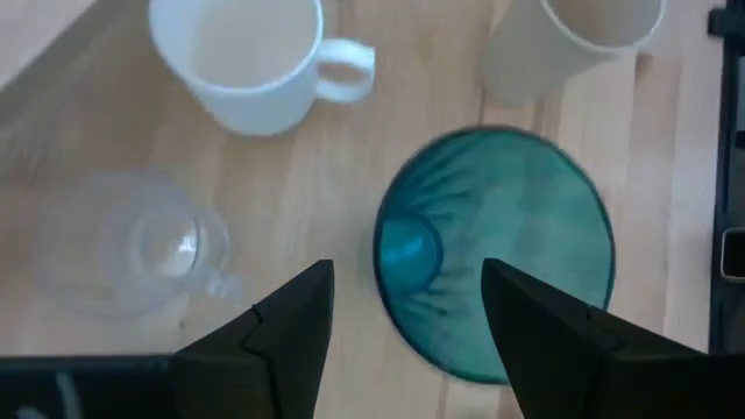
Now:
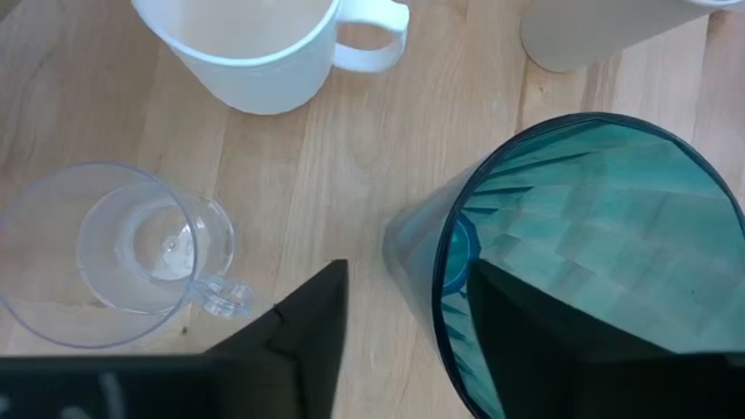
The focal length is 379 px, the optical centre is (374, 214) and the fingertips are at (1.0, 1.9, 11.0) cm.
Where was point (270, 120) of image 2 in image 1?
[263, 141]
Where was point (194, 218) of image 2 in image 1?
[196, 223]
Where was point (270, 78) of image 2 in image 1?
[263, 104]
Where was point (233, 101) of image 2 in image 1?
[231, 124]
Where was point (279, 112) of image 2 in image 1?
[271, 134]
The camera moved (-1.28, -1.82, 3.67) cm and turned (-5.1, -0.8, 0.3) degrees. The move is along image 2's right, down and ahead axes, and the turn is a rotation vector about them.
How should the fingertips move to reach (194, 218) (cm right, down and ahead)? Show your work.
Same point in image 1: (196, 223)
Lens distortion: small
Without the rotation = (196, 223) rotated by (5.1, 0.8, -0.3) degrees = (202, 190)
Shift in y = 190 − 218 = -28 px
Pixels from centre = 190 − 214 = -24 px
Depth = (focal length × move down − pixels from centre × move ahead) ÷ shift = (379 × (-1.82) − (-24) × 3.67) ÷ (-28) = (-689.78 − (-88.08)) ÷ (-28) = -601.7 ÷ (-28) = 21.5 cm
Right of the camera = (x − centre x) × depth ÷ focal length = (194 − 374) × 21.5 ÷ 379 = -10.2 cm
Down from the camera = (y − centre y) × depth ÷ focal length = (218 − 214) × 21.5 ÷ 379 = 0.2 cm
Offset = (right, down, depth) − fingertips = (-10.2, 0.2, 21.5) − (1.0, 1.9, 11.0) = (-11.2, -1.7, 10.5) cm
Would closing now pinch that exact spot? no
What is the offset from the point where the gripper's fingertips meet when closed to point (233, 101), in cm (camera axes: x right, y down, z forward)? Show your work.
Same point in image 1: (231, 124)
Lens distortion: small
Without the rotation = (231, 124) rotated by (5.1, 0.8, -0.3) degrees = (233, 89)
Shift in y = 89 − 101 = -12 px
Pixels from centre = 89 − 214 = -125 px
Depth = (focal length × move down − pixels from centre × move ahead) ÷ shift = (379 × (-1.82) − (-125) × 3.67) ÷ (-12) = (-689.78 − (-458.75)) ÷ (-12) = -231.03 ÷ (-12) = 19.3 cm
Right of the camera = (x − centre x) × depth ÷ focal length = (233 − 374) × 19.3 ÷ 379 = -7.2 cm
Down from the camera = (y − centre y) × depth ÷ focal length = (101 − 214) × 19.3 ÷ 379 = -5.8 cm
Offset = (right, down, depth) − fingertips = (-7.2, -5.8, 19.3) − (1.0, 1.9, 11.0) = (-8.2, -7.7, 8.3) cm
Would closing now pinch that exact spot? no
